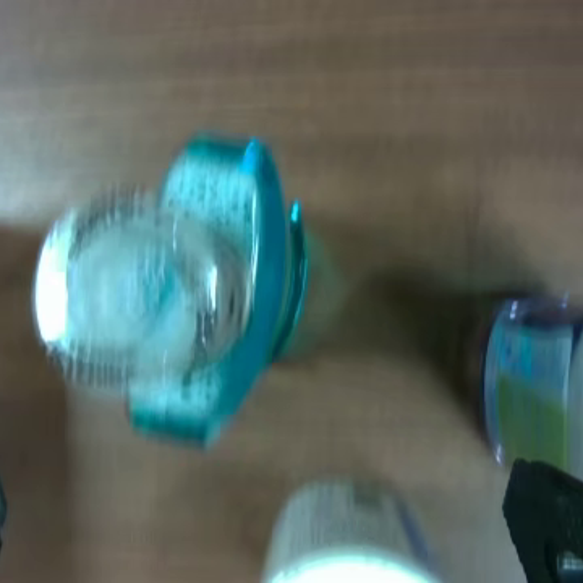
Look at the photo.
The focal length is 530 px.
Estimate how much forward motion is left before the fingertips come level with the container @ (345, 536). Round it. Write numbers in words.
Answer: seven centimetres
Compute the lateral displacement of the container @ (345, 536) from the center of the fingertips. Round it. Write numbers in words.
Answer: three centimetres right
How much should the hand move up or down, in its own frame, to line up with the container @ (345, 536)? Round it. Write numbers in words.
Answer: nine centimetres down
